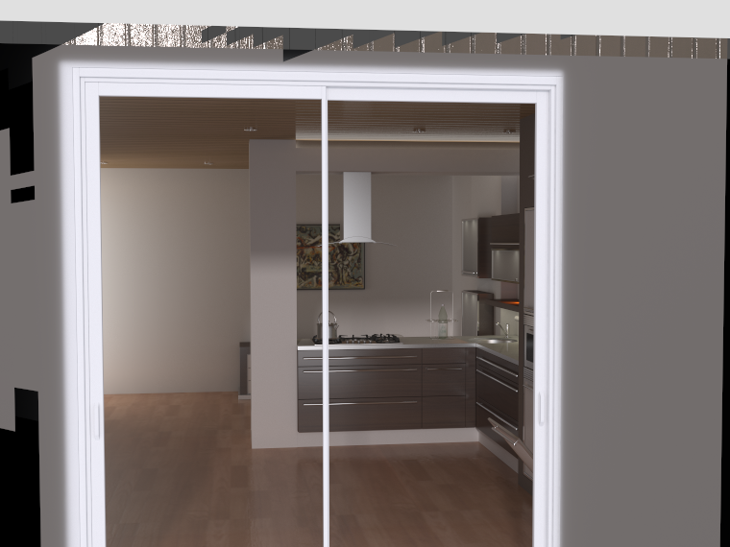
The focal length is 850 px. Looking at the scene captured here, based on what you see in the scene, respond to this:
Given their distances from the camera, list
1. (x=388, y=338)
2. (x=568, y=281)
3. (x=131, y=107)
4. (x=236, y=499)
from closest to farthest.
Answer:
(x=568, y=281)
(x=131, y=107)
(x=236, y=499)
(x=388, y=338)

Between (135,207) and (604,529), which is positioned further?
(135,207)

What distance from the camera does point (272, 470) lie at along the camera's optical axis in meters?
6.72

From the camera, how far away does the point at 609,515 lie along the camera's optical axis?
4.26m

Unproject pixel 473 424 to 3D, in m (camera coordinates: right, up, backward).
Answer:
(0.96, -1.35, -7.64)

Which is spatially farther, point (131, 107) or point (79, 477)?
point (131, 107)

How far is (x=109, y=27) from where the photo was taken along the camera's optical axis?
12.5ft

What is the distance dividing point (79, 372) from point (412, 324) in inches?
276

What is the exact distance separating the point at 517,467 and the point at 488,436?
2.01 ft

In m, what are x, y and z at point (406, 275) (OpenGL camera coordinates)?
(0.52, -0.03, -10.58)

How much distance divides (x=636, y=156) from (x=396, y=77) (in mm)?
1243

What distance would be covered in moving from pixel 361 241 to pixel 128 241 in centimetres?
374

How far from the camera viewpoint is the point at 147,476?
21.4ft

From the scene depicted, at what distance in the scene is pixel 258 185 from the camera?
7361 mm

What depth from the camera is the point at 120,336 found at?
10081mm

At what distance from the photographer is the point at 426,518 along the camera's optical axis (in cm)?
557

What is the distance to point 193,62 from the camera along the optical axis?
153 inches

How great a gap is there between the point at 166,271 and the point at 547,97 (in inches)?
269

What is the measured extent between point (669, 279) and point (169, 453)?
462 cm

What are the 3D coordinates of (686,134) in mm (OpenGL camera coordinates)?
(1575, 681, -4248)

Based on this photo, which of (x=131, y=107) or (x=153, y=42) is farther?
(x=131, y=107)

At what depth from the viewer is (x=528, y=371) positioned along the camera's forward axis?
20.2ft

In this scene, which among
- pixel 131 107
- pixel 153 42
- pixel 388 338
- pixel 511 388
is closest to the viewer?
pixel 153 42
